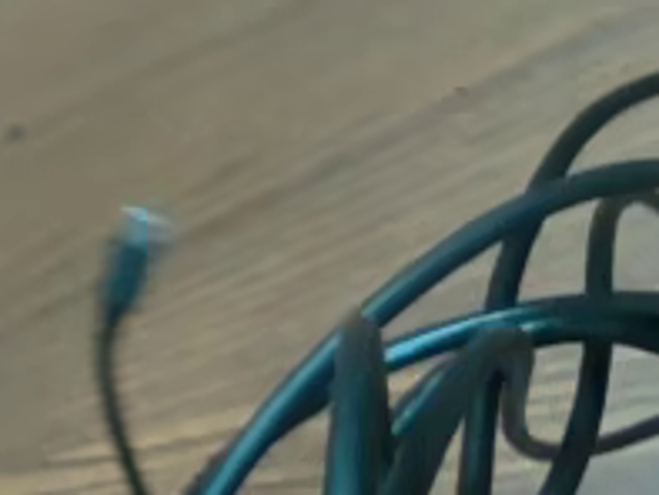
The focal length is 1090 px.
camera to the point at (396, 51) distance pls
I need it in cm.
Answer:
44.4 centimetres
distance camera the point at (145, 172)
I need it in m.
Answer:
0.493 metres
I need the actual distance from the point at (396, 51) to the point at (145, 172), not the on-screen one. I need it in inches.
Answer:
5.1 inches
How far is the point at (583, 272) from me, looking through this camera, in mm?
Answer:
331 millimetres
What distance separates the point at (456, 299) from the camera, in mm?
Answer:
353 millimetres
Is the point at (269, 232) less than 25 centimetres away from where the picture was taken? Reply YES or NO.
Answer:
NO
